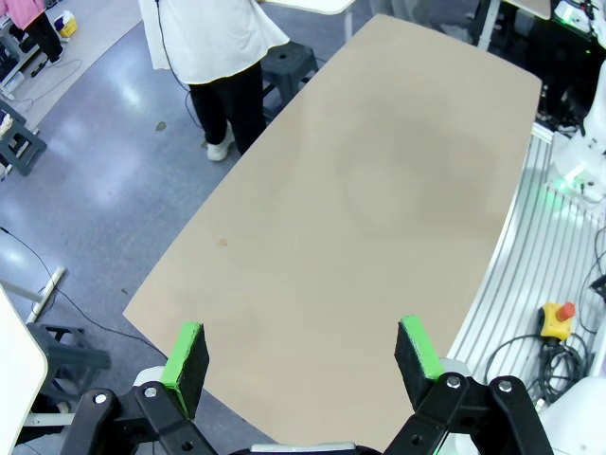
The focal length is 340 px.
How far does the surface at column 91, row 34 lie from the point of view of this shot? Answer in m. Answer in JSON.
Answer: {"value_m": 3.04}
How far from the camera would you say the surface at column 332, row 46 is? Answer in m. Answer in JSON.
Answer: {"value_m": 2.24}
What depth would a depth sensor at the camera report for the surface at column 325, row 50? Answer in m. Answer in JSON.
Answer: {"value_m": 2.23}
What depth does the camera see the surface at column 443, row 142 at? Answer in m. Answer in JSON.
Answer: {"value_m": 0.75}
